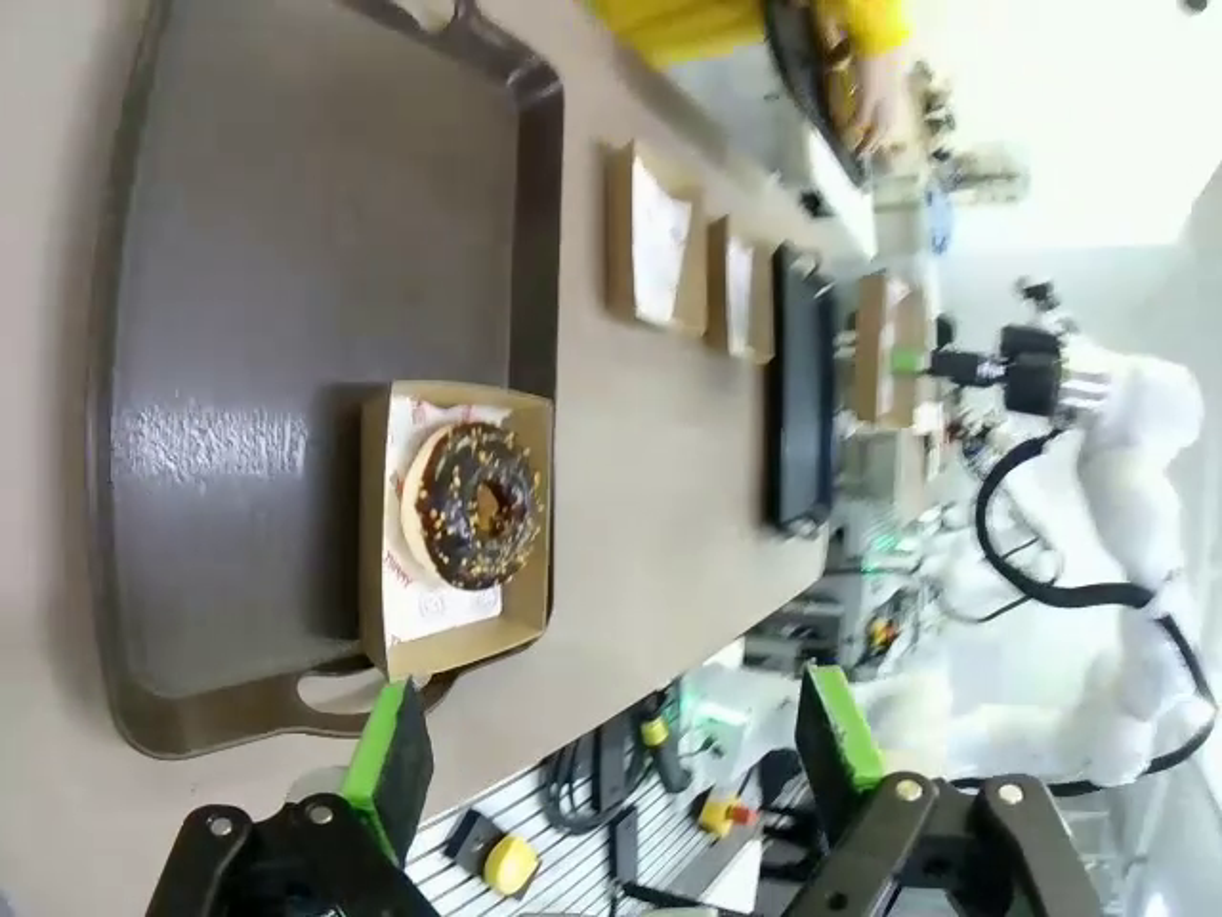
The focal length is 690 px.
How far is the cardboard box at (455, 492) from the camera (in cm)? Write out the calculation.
Real size ≈ 15.2 cm
Edge pixels: (453, 668), (457, 384)
Size in the image = √((457 − 453)² + (668 − 384)²) = 284 px
Distance = focal length × real size / size in the image = 690 × 15.2 / 284 = 36.9 cm
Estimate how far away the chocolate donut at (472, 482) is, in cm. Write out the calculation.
Real size ≈ 8.9 cm
Edge pixels: (470, 423), (470, 589)
Size in the image = 589 − 423 = 166 px
Distance = focal length × real size / size in the image = 690 × 8.9 / 166 = 37.0 cm
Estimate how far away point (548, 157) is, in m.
0.428
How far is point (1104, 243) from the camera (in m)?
3.366
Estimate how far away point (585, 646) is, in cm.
52.3
